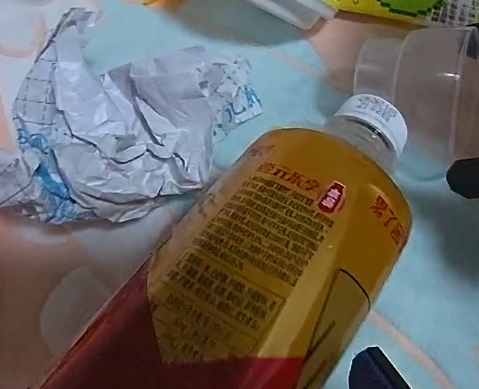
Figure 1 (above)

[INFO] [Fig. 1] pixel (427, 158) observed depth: 18.1 cm
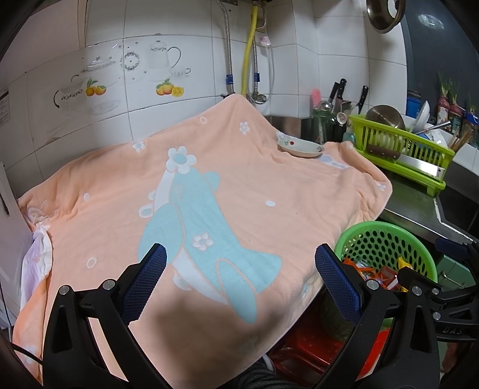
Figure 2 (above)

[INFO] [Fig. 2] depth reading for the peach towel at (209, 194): 43.1 cm
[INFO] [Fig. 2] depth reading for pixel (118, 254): 26.6 cm
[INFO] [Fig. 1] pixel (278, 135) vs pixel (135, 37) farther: Pixel (135, 37)
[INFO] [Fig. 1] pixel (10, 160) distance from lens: 14.7 cm
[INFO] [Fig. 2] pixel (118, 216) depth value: 36.3 cm
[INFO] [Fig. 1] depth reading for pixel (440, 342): 15.7 cm
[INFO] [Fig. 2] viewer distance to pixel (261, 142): 62.7 cm
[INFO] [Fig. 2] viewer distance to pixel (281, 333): 22.3 cm
